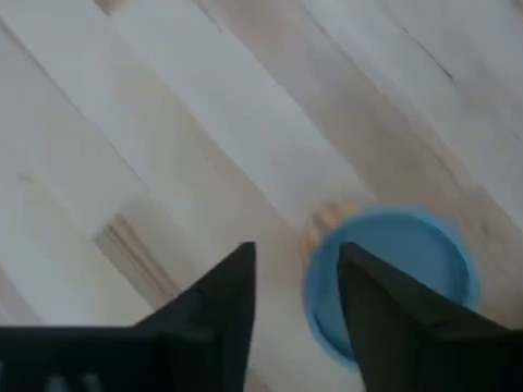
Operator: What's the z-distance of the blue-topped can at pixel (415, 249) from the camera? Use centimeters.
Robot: That's 17.9 cm.
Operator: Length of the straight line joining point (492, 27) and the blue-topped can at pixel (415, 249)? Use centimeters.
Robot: Best guess: 12.1 cm.
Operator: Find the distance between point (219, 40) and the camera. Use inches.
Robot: I'd estimate 7.4 in.
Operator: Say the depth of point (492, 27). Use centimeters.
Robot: It's roughly 17.9 cm from the lens.
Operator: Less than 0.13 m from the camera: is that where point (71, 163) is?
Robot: no
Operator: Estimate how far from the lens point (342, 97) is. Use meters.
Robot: 0.185 m from the camera.
